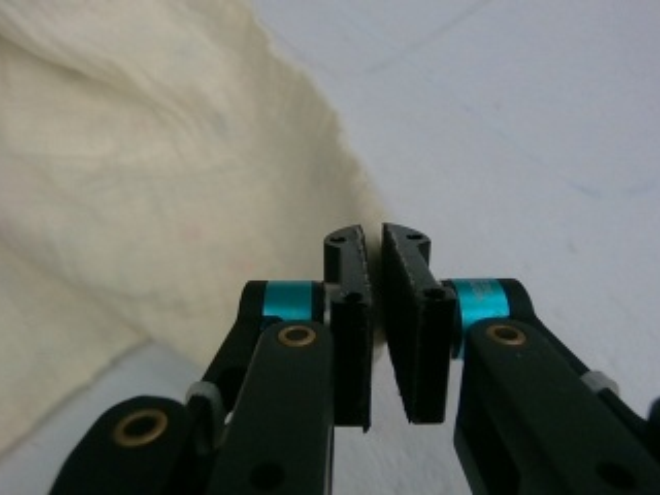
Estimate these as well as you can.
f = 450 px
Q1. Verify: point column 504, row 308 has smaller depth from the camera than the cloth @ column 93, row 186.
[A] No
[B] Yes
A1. B

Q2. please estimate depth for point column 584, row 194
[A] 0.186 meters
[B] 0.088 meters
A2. A

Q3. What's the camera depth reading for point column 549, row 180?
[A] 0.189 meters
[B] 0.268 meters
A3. A

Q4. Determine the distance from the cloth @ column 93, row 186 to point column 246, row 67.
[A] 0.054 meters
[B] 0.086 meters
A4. B

